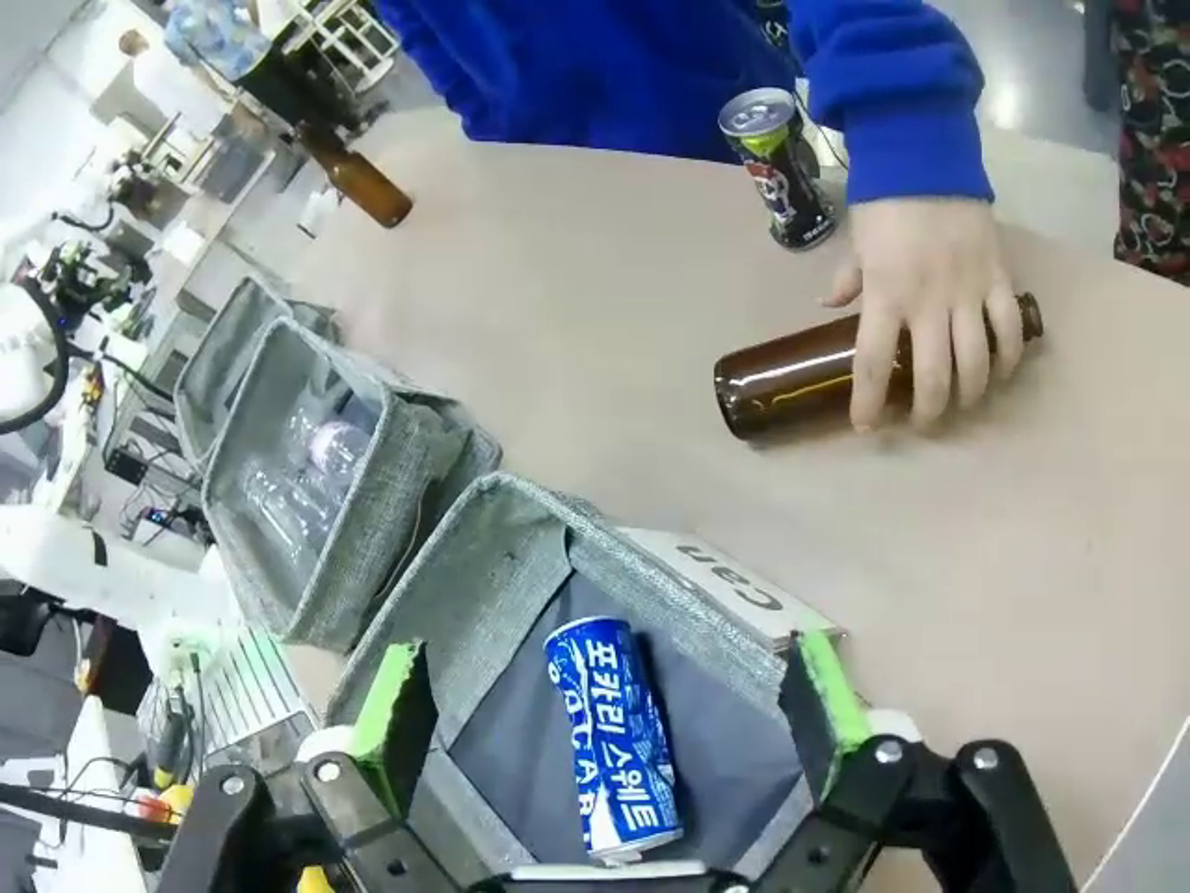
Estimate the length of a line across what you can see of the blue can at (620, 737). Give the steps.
True size ≈ 5.0 cm
Edge pixels: (573, 747), (663, 728)
Size in pixels = √((663 - 573)² + (747 - 728)²) = 92 px
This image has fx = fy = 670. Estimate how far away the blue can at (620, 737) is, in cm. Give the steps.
Depth = focal length · true size / size in pixels = 670 · 5.0 / 92 = 36.4 cm
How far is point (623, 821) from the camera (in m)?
0.31
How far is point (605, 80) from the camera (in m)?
0.65
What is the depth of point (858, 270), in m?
0.36
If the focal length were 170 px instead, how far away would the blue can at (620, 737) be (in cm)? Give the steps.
Depth = focal length · true size / size in pixels = 170 · 5.0 / 92 = 9.2 cm
